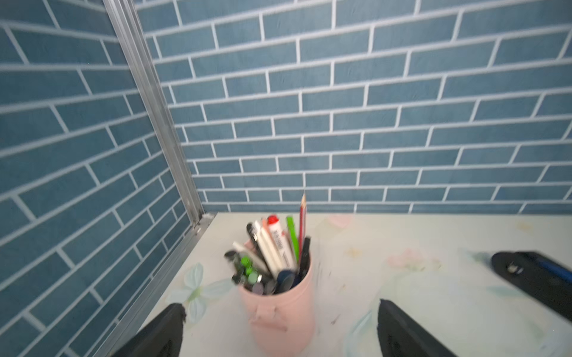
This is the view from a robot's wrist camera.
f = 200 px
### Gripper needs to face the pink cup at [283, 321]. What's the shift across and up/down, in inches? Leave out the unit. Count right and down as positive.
[0.2, 4.8]

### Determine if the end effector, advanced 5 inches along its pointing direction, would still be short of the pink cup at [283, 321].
no

